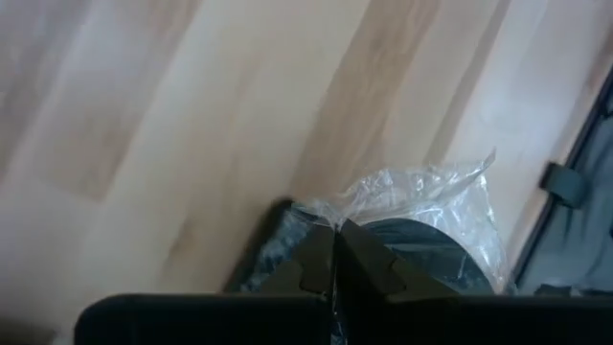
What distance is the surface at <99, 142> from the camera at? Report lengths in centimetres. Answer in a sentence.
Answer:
The camera sees the surface at <99, 142> at a depth of 16.3 centimetres.
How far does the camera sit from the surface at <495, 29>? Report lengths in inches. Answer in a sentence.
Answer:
The range from the camera to the surface at <495, 29> is 9.2 inches.
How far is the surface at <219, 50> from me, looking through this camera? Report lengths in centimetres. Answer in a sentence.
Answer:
Looking through the camera, the surface at <219, 50> is about 17.5 centimetres away.
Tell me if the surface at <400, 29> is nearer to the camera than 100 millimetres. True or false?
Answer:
False
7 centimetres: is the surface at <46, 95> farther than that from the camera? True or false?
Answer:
True
